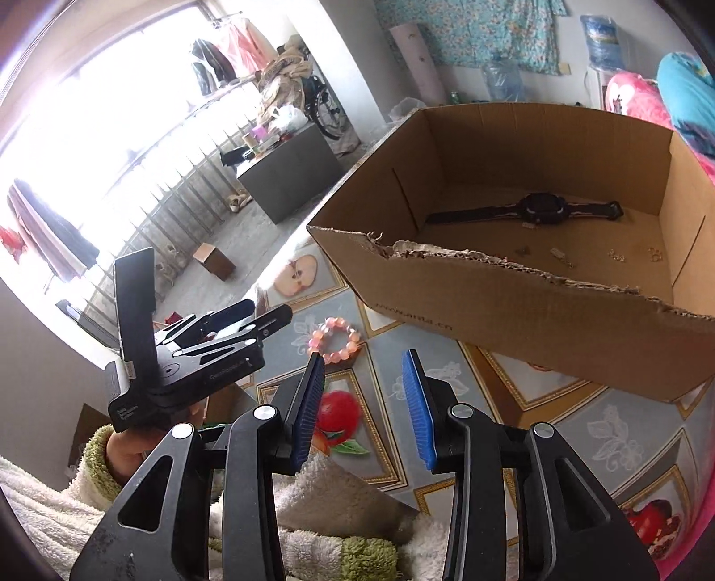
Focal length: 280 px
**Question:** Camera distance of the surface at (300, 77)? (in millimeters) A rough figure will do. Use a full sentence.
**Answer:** The surface at (300, 77) has a depth from the camera of 1506 mm.

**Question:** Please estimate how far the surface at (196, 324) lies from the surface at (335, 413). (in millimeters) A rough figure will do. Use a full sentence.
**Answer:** The distance separating the surface at (196, 324) and the surface at (335, 413) is roughly 155 mm.

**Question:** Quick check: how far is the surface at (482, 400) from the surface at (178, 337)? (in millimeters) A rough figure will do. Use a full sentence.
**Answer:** The surface at (482, 400) and the surface at (178, 337) are 255 mm apart.

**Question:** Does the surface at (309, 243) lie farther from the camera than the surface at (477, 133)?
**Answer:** Yep

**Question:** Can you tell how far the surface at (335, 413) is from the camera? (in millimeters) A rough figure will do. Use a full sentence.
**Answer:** Along the camera's viewing axis, the surface at (335, 413) is 213 mm out.

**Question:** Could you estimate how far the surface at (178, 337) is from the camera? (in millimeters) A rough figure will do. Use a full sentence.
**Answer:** The surface at (178, 337) has a depth from the camera of 202 mm.

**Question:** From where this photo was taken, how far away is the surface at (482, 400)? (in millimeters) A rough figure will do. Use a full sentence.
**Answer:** From the lens, the surface at (482, 400) is about 172 mm away.

